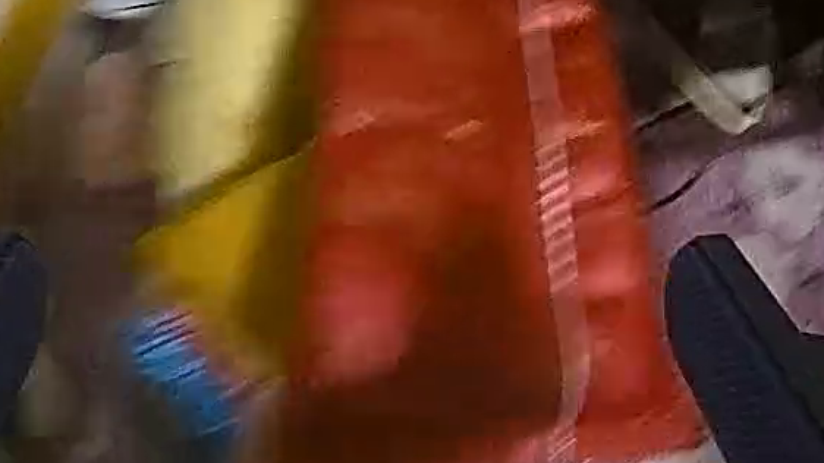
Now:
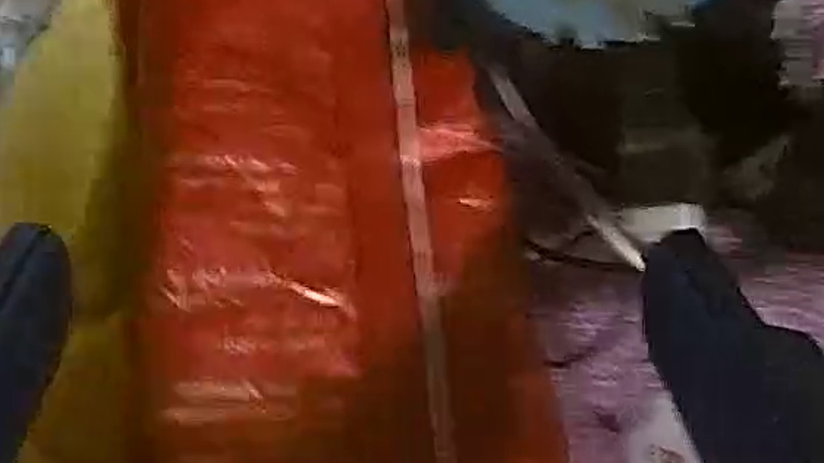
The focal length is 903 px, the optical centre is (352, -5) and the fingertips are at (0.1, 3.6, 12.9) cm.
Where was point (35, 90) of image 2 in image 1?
out of view
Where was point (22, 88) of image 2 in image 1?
out of view
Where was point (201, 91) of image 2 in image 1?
out of view
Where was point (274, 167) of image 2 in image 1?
[423, 36]
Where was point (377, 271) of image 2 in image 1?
[508, 119]
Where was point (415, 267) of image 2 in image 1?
[540, 113]
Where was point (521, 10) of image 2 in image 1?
out of view
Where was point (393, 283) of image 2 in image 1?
[521, 128]
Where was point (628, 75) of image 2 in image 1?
out of view
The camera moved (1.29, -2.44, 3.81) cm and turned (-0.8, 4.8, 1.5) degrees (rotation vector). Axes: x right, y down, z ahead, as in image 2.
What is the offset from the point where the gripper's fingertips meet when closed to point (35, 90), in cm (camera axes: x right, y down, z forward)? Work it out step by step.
In image 1: out of view, so can't triangulate
Estimated depth ≈ 17.2 cm
Right of the camera ≈ -6.3 cm
Down from the camera ≈ 1.9 cm
From the fingertips = (right, down, depth) − fingertips = (-6.3, 1.9, 17.2) − (0.1, 3.6, 12.9) = (-6.4, -1.7, 4.3) cm
Between the fingers? no
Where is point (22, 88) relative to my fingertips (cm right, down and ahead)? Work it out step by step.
In image 1: out of view, so can't triangulate
Estimated depth ≈ 17.5 cm
Right of the camera ≈ -6.7 cm
Down from the camera ≈ 1.9 cm
From the fingertips = (right, down, depth) − fingertips = (-6.7, 1.9, 17.5) − (0.1, 3.6, 12.9) = (-6.8, -1.7, 4.6) cm
Between the fingers? no
